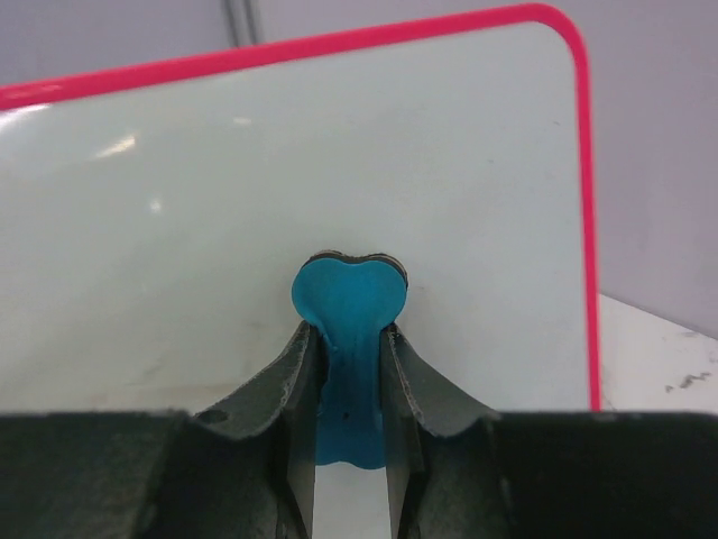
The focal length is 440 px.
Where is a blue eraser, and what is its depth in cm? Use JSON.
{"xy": [350, 300], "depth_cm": 13.0}
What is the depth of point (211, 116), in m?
0.14
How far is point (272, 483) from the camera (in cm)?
6.4
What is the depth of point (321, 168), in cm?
15.0
